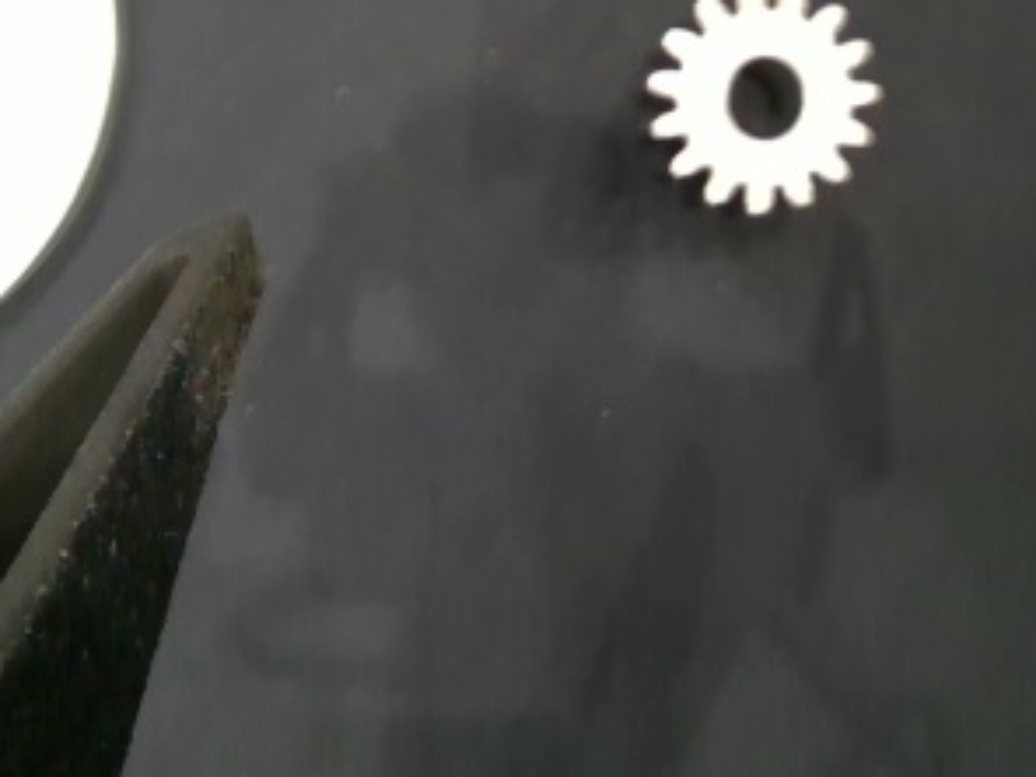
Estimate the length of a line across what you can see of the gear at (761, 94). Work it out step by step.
Real size ≈ 3.8 cm
Opposite edges: (697, 3), (817, 175)
Size in pixels = √((817 - 697)² + (175 - 3)²) = 210 px
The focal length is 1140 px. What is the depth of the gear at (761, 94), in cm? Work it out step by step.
Depth = focal length × real size / size in pixels = 1140 × 3.8 / 210 = 20.6 cm
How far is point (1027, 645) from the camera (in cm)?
25.2
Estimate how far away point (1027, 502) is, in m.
0.248
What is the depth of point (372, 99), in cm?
22.8
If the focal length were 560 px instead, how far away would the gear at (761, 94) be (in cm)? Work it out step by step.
Depth = focal length × real size / size in pixels = 560 × 3.8 / 210 = 10.1 cm
